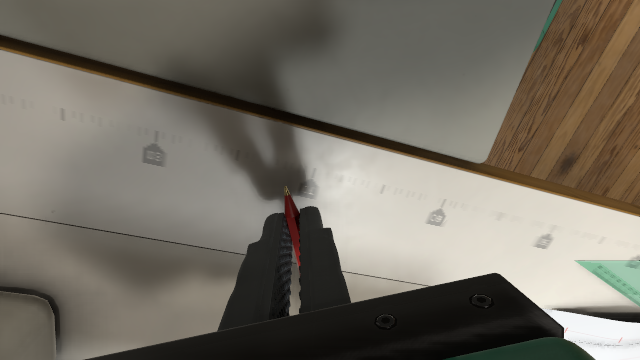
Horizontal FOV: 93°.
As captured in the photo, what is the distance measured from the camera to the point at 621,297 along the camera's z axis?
28.6 centimetres

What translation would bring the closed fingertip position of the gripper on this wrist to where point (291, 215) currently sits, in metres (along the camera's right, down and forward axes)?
(-0.002, -0.009, -0.011)

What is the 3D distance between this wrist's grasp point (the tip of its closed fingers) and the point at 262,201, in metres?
0.04

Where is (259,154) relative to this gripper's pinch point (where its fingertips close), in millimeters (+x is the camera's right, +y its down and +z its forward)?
(-24, -46, 13)

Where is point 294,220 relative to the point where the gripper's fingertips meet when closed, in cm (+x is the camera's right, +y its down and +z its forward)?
(0.0, -0.6, -1.0)

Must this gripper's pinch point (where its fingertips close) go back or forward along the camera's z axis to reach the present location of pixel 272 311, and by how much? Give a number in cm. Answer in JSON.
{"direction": "back", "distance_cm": 8.8}

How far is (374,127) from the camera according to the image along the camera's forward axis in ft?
0.67

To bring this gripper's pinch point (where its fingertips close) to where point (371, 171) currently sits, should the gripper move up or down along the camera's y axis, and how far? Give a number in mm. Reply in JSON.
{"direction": "up", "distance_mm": 35}

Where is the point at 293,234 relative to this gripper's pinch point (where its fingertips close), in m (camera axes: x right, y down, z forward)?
(-0.001, 0.003, -0.006)

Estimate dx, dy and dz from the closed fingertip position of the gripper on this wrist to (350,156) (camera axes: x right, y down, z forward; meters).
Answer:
(0.035, -0.045, 0.019)

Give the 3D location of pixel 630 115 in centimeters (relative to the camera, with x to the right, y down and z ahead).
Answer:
(107.9, -22.4, 105.6)

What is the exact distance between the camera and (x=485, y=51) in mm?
191

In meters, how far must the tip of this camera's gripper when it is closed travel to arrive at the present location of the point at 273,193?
0.04

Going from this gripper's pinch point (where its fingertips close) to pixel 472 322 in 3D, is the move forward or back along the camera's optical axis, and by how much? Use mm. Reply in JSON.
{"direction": "back", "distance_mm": 124}

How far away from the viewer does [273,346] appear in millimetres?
63

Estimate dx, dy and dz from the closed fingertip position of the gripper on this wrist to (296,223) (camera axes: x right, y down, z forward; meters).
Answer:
(0.001, -0.004, -0.009)

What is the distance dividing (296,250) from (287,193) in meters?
0.04

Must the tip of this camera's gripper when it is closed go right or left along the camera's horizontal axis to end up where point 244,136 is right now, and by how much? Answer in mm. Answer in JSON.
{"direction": "left", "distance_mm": 33}
